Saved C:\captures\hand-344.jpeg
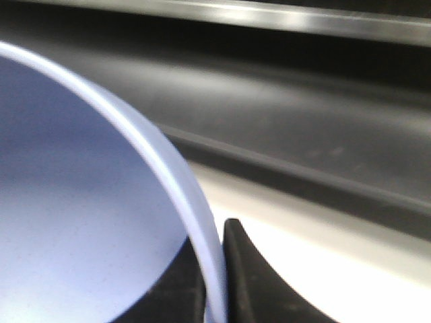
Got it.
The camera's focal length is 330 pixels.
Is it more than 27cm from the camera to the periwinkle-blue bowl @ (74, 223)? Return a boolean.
false
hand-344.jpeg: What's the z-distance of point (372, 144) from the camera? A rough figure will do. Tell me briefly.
Around 25cm.
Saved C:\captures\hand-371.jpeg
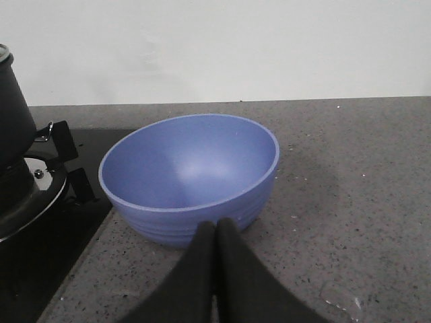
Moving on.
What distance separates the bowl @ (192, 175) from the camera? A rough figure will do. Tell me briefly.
Roughly 35cm.
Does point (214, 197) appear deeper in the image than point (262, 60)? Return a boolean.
false
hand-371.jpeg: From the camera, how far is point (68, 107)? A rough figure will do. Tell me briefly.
Maybe 59cm.
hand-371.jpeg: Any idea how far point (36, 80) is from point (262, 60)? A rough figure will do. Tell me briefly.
Looks like 39cm.
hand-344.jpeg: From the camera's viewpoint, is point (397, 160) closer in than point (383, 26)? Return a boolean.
false
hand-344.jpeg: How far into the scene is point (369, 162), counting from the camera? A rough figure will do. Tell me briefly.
Roughly 24cm from the viewpoint.
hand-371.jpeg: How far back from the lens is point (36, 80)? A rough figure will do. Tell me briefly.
58cm, roughly.
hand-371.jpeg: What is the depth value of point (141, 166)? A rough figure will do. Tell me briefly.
Its depth is about 32cm.
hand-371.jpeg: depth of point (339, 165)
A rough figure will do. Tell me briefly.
It's roughly 36cm from the lens.
